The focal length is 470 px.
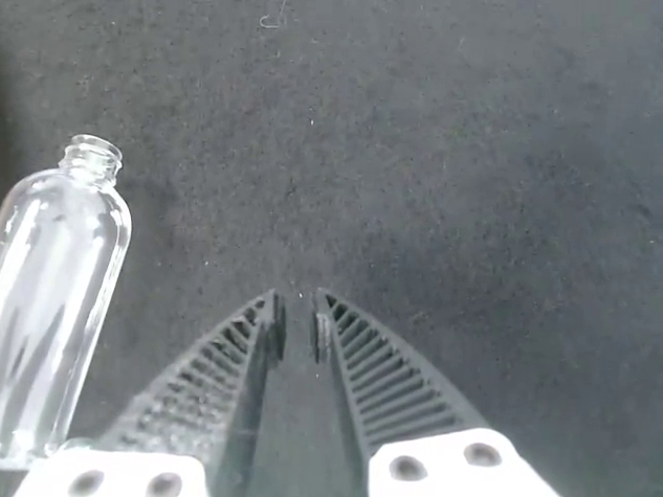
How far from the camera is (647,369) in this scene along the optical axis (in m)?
0.180

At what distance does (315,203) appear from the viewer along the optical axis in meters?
0.194

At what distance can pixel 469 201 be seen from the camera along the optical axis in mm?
197

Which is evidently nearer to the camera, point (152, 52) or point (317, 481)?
point (317, 481)

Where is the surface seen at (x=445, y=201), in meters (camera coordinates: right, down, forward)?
(0.047, -0.019, 0.197)

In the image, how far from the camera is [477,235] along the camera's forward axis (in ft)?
0.633

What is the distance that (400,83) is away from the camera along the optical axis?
21.2 cm

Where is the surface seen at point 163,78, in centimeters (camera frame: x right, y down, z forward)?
(-7.4, -7.5, 21.1)

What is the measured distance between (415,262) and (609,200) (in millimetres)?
85

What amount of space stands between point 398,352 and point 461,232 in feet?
0.319

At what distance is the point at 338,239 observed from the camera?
19.0cm

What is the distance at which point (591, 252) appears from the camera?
19.2 centimetres

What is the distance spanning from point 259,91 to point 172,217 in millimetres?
68

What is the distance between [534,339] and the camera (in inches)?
7.16

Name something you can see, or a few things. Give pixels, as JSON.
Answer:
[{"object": "capless bottle", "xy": [53, 333]}]

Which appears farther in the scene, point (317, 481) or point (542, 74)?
point (542, 74)

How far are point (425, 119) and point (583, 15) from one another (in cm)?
9.5
